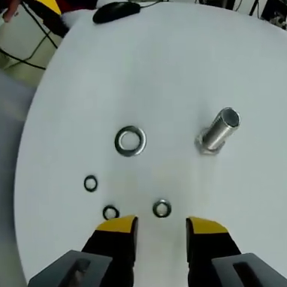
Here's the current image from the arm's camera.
Width across the large washer at column 117, row 141, please. (Unit: centimeters)
=> 3.6 centimetres.
Which of the large washer at column 117, row 141 or the table at column 269, row 56 is the shorter distance from the camera?
=> The large washer.
distance camera the bolt at column 219, row 131
(Unit: centimeters)
=> 12.5 centimetres.
